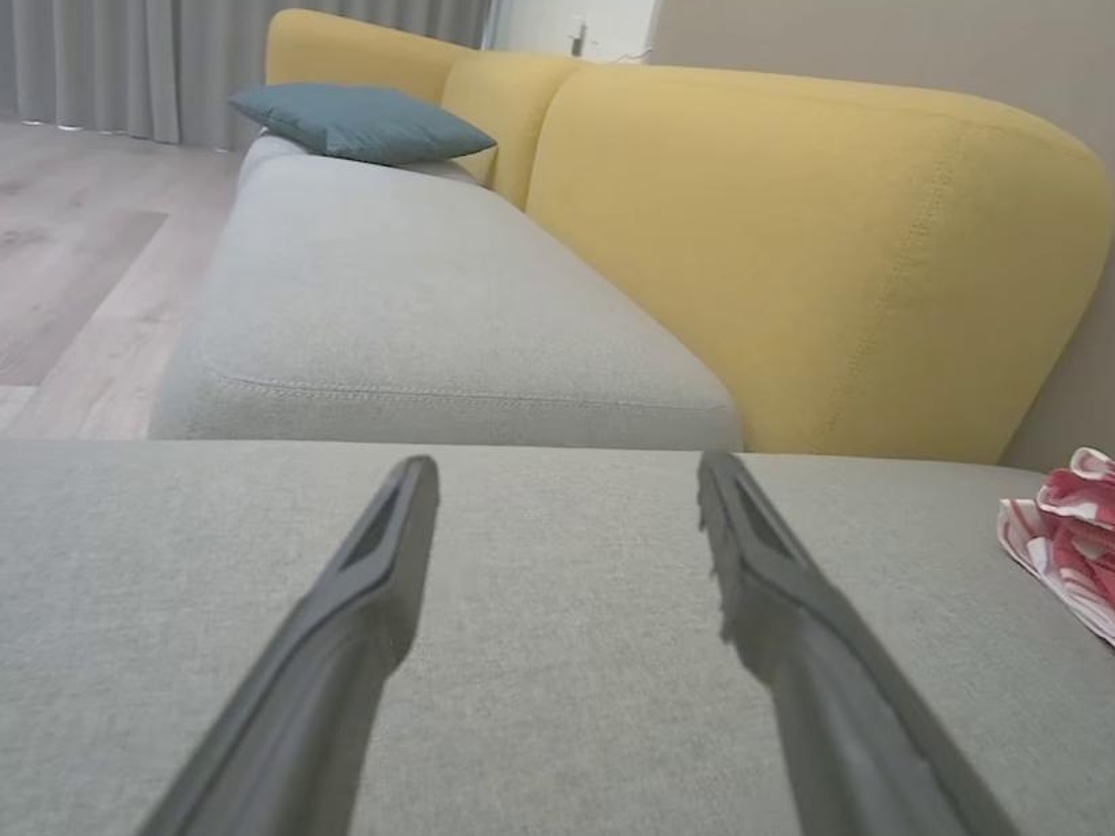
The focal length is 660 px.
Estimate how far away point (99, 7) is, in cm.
279.1
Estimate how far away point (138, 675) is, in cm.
22.0
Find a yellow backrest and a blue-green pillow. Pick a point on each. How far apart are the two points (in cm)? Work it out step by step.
Yellow backrest: at (850, 229), depth ≈ 65.1 cm
Blue-green pillow: at (367, 125), depth ≈ 150.9 cm
Offset in the image plane ≈ 87.9 cm
Depth offset = 150.9 - 65.1 = 85.8 cm
Distance = sqrt(offset in the image plane^2 + depth offset^2) = sqrt(87.9^2 + 85.8^2) = 122.8 cm
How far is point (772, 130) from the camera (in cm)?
78.5
